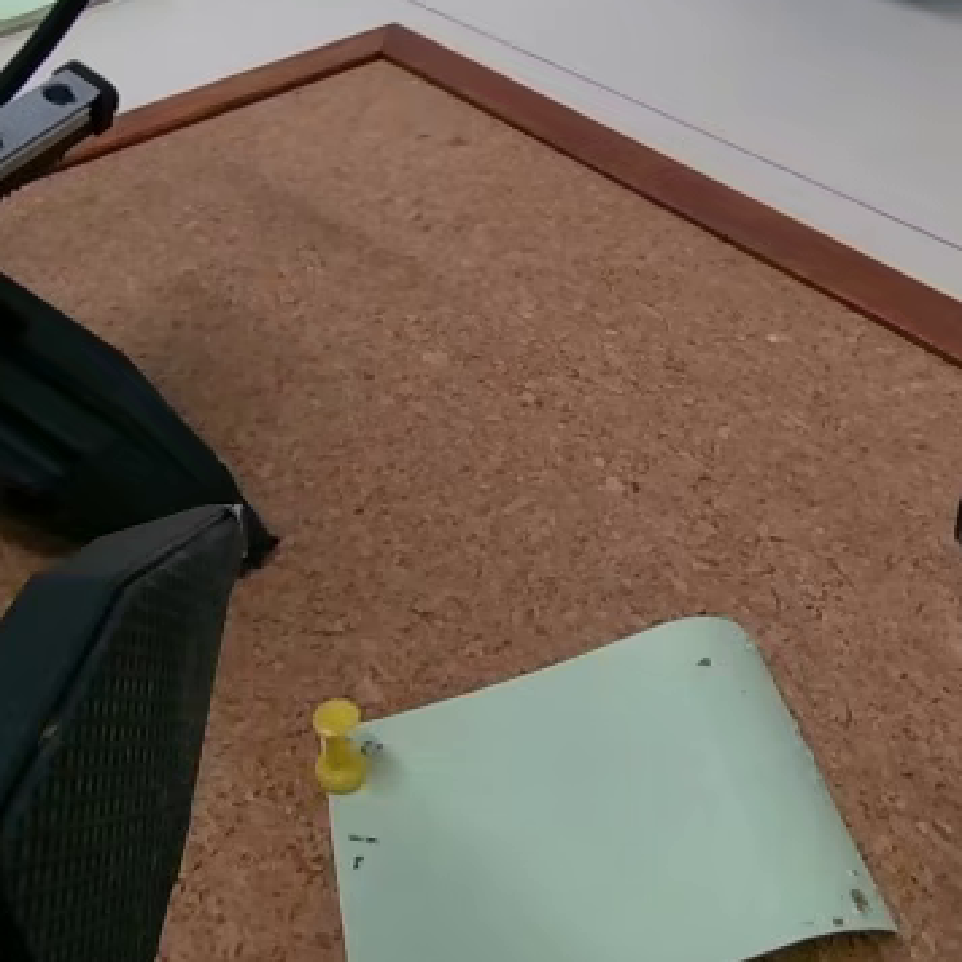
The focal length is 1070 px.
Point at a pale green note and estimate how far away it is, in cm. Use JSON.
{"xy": [594, 831], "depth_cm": 14.9}
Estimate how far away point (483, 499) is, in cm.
19.8
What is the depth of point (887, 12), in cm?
38.9
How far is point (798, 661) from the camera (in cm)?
17.0
